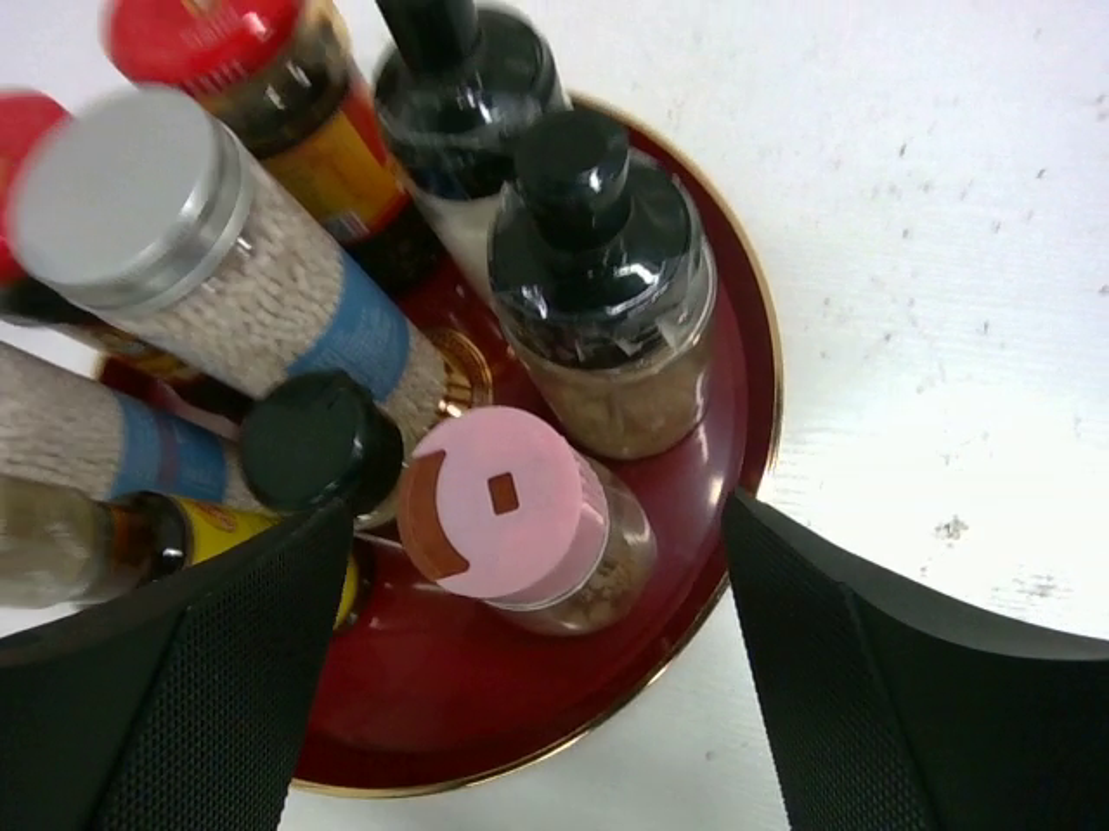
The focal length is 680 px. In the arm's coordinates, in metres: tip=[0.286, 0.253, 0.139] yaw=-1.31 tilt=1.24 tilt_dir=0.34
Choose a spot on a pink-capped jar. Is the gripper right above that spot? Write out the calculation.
Pink-capped jar: pixel (506, 506)
Where the gripper would land: (547, 520)
Offset right in the picture ≈ -0.010 m
Offset up in the picture ≈ 0.004 m
Picture right, in the arm's axes = (cos(yaw), sin(yaw)) = (cos(-1.31), sin(-1.31)) = (0.258, -0.966)
Picture up, in the arm's axes = (-sin(yaw), cos(yaw)) = (0.966, 0.258)
Move = offset right · picture right + offset up · picture up = -0.010 · (0.258, -0.966) + 0.004 · (0.966, 0.258) = (0.001, 0.011) m
Target = tip + move = (0.286, 0.253) + (0.001, 0.011) = (0.287, 0.264) m
Distance to move = √(0.001² + 0.011²) = 0.011 m
Lined up (within 0.02 m)? 0.011 < 0.02, so yes
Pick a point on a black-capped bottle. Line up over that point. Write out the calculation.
Black-capped bottle: pixel (598, 260)
Where the gripper would land: (547, 520)
Offset right in the picture ≈ 0.016 m
Offset up in the picture ≈ 0.060 m
Picture right, in the arm's axes = (cos(yaw), sin(yaw)) = (cos(-1.31), sin(-1.31)) = (0.258, -0.966)
Picture up, in the arm's axes = (-sin(yaw), cos(yaw)) = (0.966, 0.258)
Move = offset right · picture right + offset up · picture up = 0.016 · (0.258, -0.966) + 0.060 · (0.966, 0.258) = (0.062, 0.000) m
Target = tip + move = (0.286, 0.253) + (0.062, 0.000) = (0.348, 0.253) m
Distance to move = √(0.062² + 0.000²) = 0.062 m
Already lined up (within 0.02 m)? 0.062 ≥ 0.02, so no
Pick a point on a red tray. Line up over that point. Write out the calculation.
Red tray: pixel (520, 707)
Where the gripper would land: (547, 520)
Offset right in the picture ≈ -0.039 m
Offset up in the picture ≈ -0.045 m
Picture right, in the arm's axes = (cos(yaw), sin(yaw)) = (cos(-1.31), sin(-1.31)) = (0.258, -0.966)
Picture up, in the arm's axes = (-sin(yaw), cos(yaw)) = (0.966, 0.258)
Move = offset right · picture right + offset up · picture up = -0.039 · (0.258, -0.966) + (-0.045) · (0.966, 0.258) = (-0.054, 0.026) m
Target = tip + move = (0.286, 0.253) + (-0.054, 0.026) = (0.232, 0.279) m
Distance to move = √((-0.054)² + 0.026²) = 0.060 m
Already lined up (within 0.02 m)? 0.060 ≥ 0.02, so no
